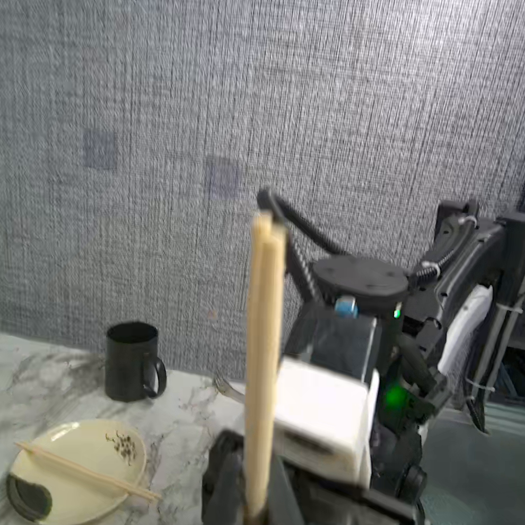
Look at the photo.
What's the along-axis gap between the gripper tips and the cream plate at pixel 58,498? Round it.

About 18 cm.

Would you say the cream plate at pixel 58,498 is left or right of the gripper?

Left, as far as I can tell.

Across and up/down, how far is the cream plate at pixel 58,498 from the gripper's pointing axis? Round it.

You'd move 20 cm to the left and 29 cm down.

